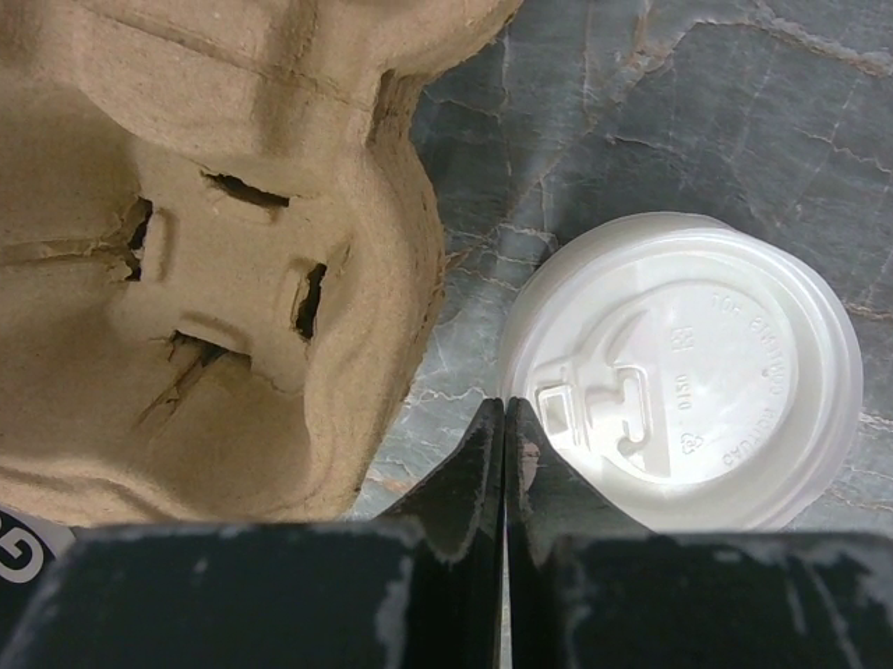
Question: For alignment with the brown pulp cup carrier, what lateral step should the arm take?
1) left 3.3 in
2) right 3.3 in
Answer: 1

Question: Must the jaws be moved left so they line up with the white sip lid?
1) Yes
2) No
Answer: 2

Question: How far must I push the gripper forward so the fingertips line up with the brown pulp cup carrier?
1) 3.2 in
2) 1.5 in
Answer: 2

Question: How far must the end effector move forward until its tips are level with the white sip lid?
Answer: 0.5 in.

